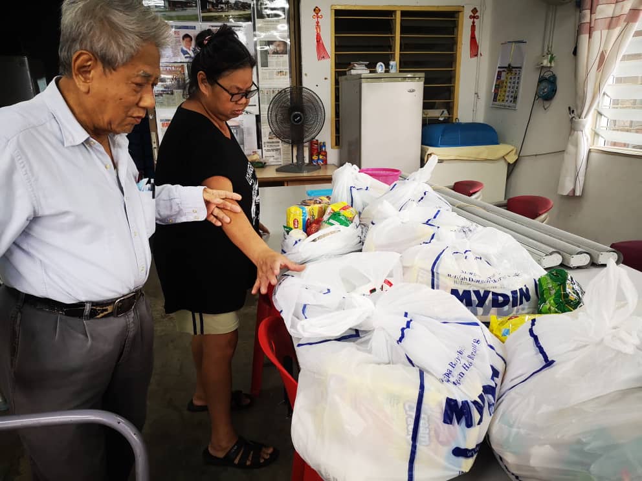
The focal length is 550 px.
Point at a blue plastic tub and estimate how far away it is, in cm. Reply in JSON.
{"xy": [459, 134], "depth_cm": 389.9}
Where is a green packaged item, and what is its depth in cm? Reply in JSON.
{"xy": [558, 293], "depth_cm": 123.5}
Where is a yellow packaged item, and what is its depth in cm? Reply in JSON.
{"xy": [508, 324], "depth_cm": 116.9}
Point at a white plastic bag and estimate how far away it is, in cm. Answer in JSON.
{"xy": [479, 273], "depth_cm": 128.5}
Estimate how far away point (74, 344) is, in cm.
120.0
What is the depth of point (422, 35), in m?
4.081
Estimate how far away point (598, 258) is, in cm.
158.6
